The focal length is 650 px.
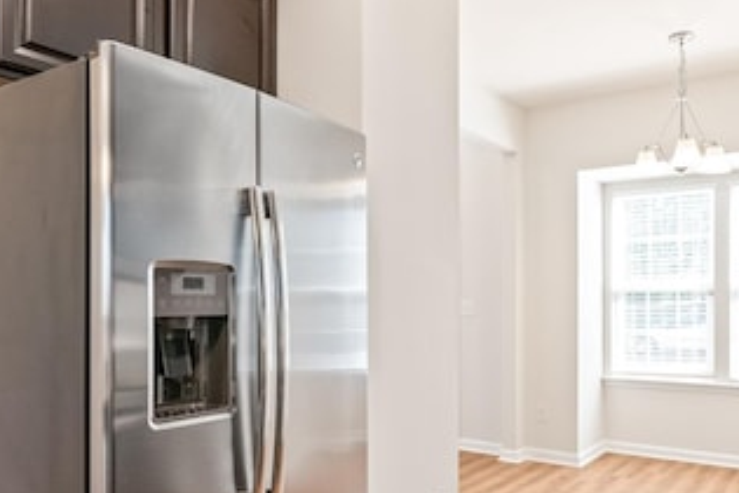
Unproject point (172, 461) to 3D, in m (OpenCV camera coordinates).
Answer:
(-0.45, 0.50, 1.51)

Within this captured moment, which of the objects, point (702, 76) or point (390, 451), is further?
point (702, 76)

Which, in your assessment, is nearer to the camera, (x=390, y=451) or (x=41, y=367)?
(x=41, y=367)

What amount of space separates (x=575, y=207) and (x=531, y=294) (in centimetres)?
78

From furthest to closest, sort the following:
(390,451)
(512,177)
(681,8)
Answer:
(512,177), (681,8), (390,451)

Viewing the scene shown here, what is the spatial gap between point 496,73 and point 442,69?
6.00ft

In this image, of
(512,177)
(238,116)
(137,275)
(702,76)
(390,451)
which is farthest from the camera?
(512,177)

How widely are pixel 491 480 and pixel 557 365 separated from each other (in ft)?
3.53

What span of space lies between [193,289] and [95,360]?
291mm

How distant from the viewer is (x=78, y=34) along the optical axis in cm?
204

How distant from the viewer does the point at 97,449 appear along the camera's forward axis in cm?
141

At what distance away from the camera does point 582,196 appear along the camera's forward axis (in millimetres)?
5026

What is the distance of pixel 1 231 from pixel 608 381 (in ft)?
15.6

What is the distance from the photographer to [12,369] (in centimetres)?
164

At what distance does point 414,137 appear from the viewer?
266 centimetres

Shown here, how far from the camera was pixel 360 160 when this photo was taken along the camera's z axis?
2.20m

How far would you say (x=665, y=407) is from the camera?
498 centimetres

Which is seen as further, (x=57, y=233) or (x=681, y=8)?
(x=681, y=8)

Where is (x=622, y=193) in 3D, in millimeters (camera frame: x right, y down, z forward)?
(2134, -427, 5322)

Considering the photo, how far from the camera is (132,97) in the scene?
5.00 ft

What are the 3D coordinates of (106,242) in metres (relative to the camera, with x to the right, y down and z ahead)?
(-0.55, 0.00, 1.45)

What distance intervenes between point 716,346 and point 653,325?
1.71 feet

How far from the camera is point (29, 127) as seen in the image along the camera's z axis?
5.44 ft
